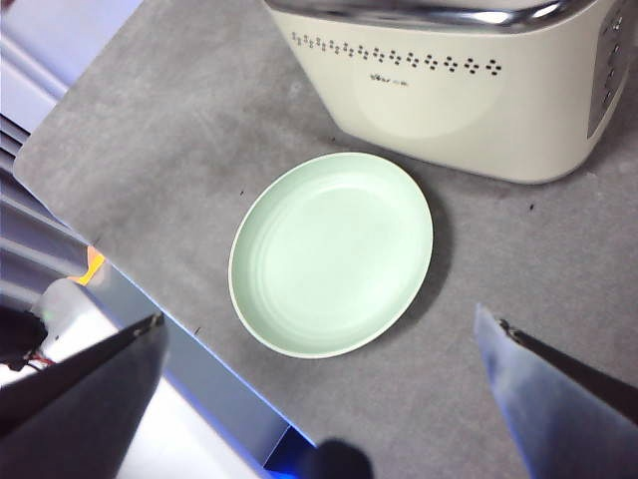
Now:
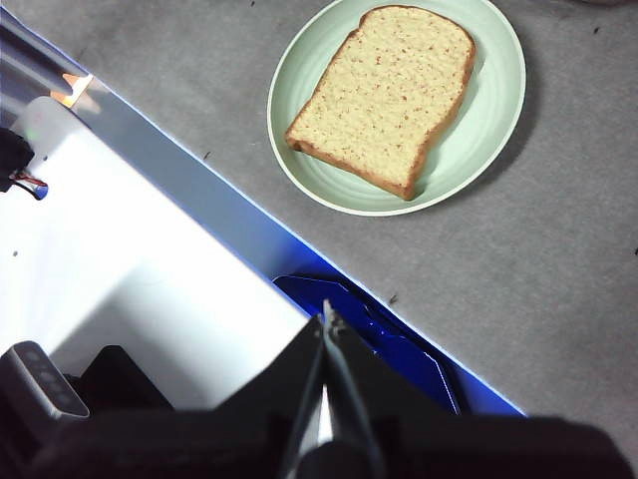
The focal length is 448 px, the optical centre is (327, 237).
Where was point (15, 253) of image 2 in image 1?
hidden
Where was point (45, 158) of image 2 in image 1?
[57, 337]
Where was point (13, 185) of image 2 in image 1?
[26, 365]
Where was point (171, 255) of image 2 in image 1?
[160, 434]
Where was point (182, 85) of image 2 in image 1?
[180, 265]
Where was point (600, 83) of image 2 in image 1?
[542, 254]
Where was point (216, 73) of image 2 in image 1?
[209, 254]
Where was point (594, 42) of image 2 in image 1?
[531, 217]
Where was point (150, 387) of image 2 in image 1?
out of view
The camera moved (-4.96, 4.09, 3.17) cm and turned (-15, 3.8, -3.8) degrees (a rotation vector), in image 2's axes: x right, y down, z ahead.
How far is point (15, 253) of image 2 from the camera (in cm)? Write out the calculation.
Same point in image 1: hidden, so can't triangulate
Depth by eye ≈ 46.4 cm
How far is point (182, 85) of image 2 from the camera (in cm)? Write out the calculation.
Same point in image 1: (180, 265)
Lens distortion: small
Without the rotation = (180, 265) rotated by (15, -3.8, 3.8) degrees = (145, 134)
Shift in y = 134 − 85 = 49 px
Pixels from centre = 134 − 237 = -103 px
Depth = (focal length × move down − pixels from centre × move ahead) ÷ shift = (448 × 4.09 − (-103) × 3.17) ÷ 49 = (1832.32 − (-326.51)) ÷ 49 = 2158.83 ÷ 49 = 44.1 cm
